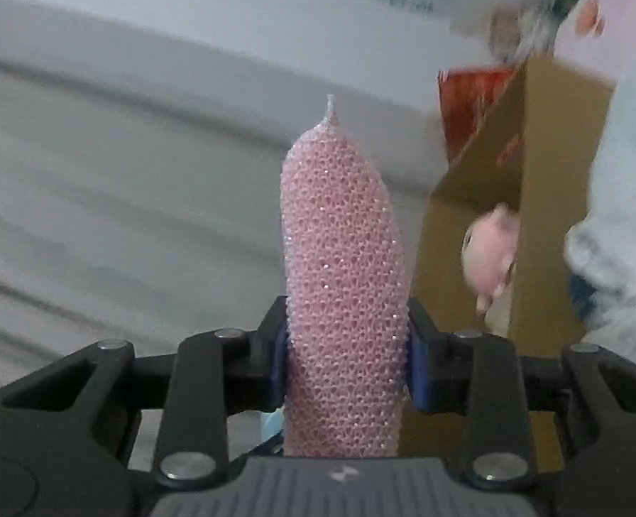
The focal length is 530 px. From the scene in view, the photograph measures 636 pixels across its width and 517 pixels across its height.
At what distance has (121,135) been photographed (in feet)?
5.960

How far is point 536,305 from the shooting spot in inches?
13.27

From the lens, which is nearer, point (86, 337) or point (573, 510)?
point (573, 510)

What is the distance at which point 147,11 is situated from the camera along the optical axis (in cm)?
185.7

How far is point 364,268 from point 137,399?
59 millimetres

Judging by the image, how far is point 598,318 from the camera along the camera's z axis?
0.308 m

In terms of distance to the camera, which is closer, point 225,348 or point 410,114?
point 225,348

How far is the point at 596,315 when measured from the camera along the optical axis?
0.312 metres

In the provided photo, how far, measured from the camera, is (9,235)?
159.6cm

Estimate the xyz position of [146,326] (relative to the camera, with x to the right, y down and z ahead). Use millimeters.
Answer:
(-519, 214, 1542)

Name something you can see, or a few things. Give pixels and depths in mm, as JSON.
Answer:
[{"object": "small pink soft toy", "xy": [489, 245], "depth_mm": 558}, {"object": "folded pink textured cloth", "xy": [341, 280], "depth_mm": 121}]

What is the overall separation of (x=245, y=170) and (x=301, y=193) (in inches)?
68.35

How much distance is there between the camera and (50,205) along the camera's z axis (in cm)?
166.5

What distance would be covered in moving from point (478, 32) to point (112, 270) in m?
1.664

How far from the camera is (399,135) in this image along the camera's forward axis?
1.815 metres

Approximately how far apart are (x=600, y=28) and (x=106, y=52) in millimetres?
1885

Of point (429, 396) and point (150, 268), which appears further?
point (150, 268)

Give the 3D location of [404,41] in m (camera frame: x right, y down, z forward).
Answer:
(0.330, -0.822, 1.874)
